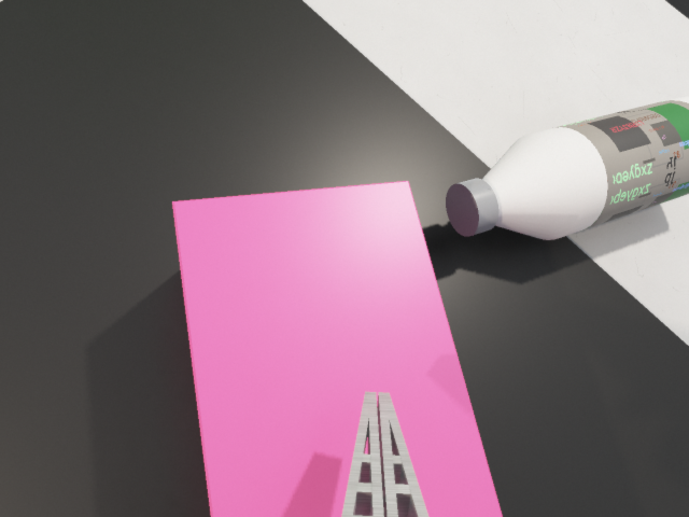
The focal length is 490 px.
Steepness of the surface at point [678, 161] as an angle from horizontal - 31°
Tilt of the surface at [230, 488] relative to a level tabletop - 0°
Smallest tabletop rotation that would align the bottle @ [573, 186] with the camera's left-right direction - 22°
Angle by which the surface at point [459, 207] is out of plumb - 0°
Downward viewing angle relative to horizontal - 66°
